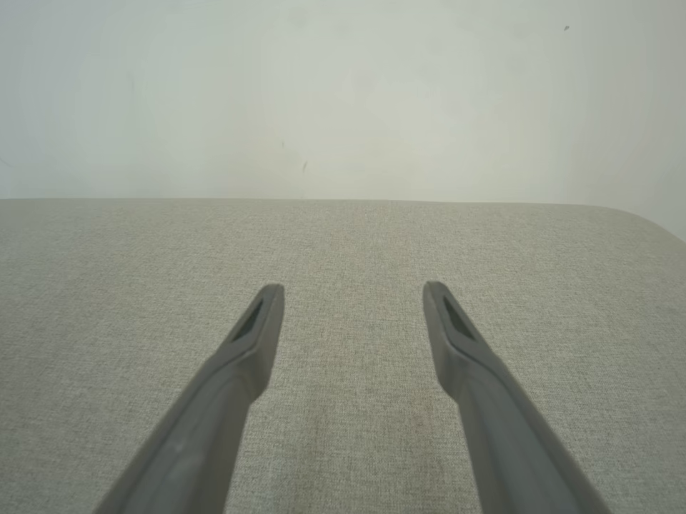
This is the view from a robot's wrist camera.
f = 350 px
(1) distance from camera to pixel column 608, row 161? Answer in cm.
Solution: 57 cm.
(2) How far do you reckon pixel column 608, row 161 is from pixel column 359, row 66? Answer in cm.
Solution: 44 cm.
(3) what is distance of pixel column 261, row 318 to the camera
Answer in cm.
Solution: 10 cm.
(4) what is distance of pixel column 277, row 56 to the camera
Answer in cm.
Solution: 57 cm.
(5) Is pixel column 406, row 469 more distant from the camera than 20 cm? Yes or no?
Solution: No.
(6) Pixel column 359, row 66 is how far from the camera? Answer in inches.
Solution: 22 in.
